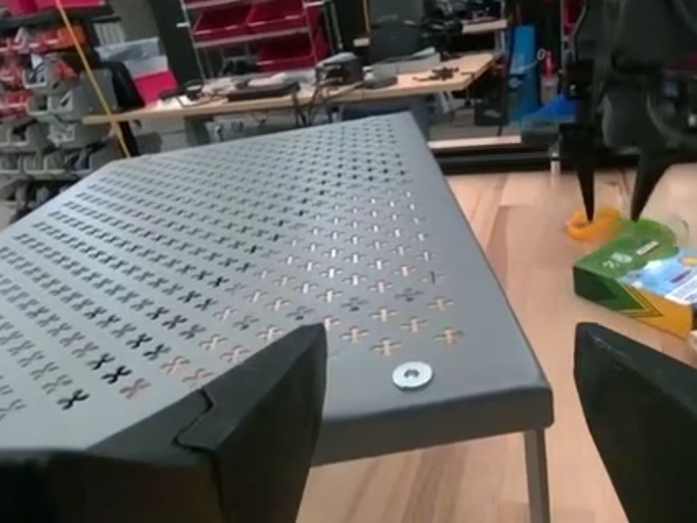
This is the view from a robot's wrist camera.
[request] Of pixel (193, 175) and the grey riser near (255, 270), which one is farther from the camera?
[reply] Pixel (193, 175).
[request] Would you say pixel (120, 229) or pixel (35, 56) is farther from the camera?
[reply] Pixel (35, 56).
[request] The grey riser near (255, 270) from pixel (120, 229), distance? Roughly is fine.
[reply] 0.10 m.
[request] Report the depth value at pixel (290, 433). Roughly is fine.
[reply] 0.08 m.
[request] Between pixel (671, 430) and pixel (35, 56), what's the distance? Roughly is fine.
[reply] 2.96 m.
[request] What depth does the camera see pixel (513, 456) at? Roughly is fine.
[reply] 0.28 m.
